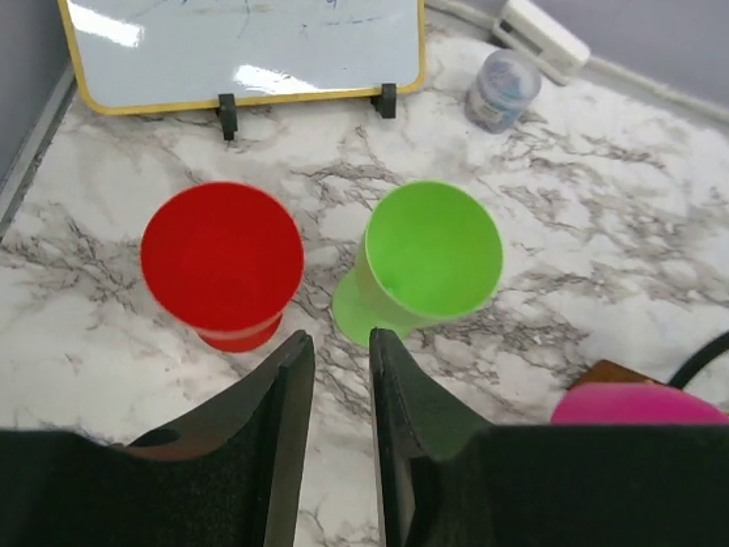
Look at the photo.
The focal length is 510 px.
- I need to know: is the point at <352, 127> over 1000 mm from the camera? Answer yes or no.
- No
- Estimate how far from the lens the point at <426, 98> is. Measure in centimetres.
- 51.9 cm, roughly.
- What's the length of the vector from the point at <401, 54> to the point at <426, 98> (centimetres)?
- Straight line: 5.9 cm.
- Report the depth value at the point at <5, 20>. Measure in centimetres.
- Depth: 39.6 cm.
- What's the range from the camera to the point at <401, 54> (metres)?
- That's 0.474 m.
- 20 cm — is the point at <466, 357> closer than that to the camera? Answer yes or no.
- No
